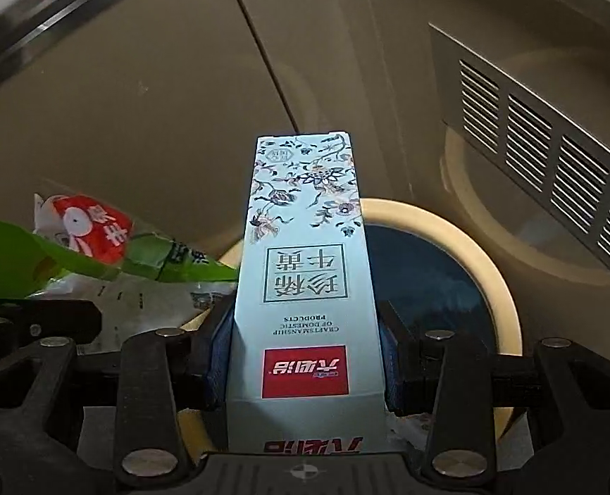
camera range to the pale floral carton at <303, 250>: 15 centimeters
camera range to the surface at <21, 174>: 32 centimeters
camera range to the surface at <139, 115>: 34 centimeters
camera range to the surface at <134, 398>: 7 centimeters
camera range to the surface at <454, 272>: 45 centimeters
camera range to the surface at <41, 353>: 8 centimeters
